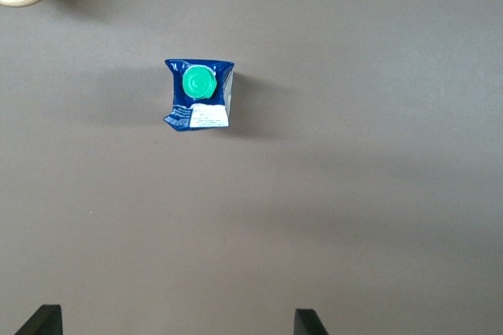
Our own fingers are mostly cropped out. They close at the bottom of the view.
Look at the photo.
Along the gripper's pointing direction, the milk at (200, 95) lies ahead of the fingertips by 23 centimetres.
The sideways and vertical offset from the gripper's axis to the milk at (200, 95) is 1 centimetre to the right and 13 centimetres up.
